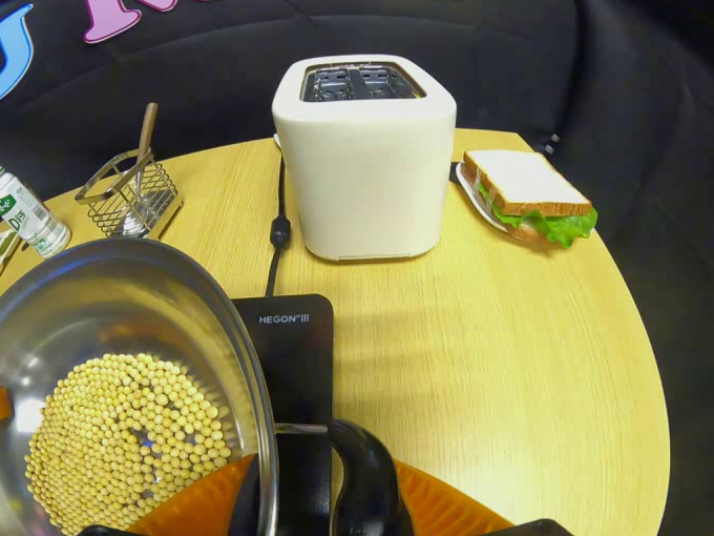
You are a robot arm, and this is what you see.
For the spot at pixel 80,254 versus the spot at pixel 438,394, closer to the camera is the spot at pixel 80,254.
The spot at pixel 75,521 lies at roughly 102 millimeters from the camera.
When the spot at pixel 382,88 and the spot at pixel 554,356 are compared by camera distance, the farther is the spot at pixel 382,88.
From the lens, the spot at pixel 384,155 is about 213 millimeters away.
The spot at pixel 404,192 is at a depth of 242 millimeters.
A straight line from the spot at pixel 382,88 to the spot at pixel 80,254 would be 293 millimeters long.
